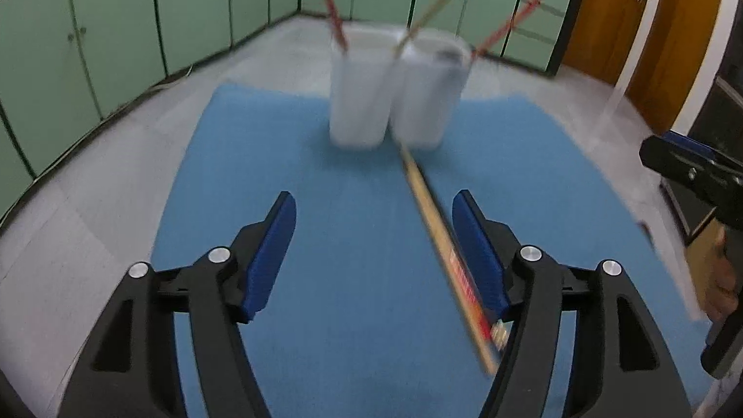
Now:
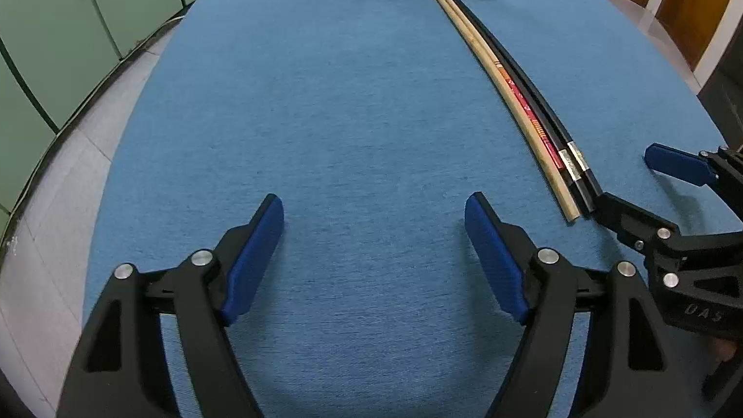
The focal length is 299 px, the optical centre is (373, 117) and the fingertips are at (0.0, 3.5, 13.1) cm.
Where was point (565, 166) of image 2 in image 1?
[493, 340]
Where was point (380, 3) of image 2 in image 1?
[358, 183]
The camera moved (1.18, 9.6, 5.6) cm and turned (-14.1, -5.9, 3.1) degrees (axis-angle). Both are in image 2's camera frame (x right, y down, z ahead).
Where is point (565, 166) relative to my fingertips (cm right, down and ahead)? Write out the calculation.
In image 1: (493, 340)
Lens distortion: too large to triangulate
Estimated depth ≈ 14.4 cm
Right of the camera ≈ 11.0 cm
Down from the camera ≈ 2.8 cm
Offset = (right, down, depth) - fingertips = (11.0, 2.8, 14.4) - (0.0, 3.5, 13.1) = (11.0, -0.7, 1.3) cm
Would closing now pinch that exact spot? no
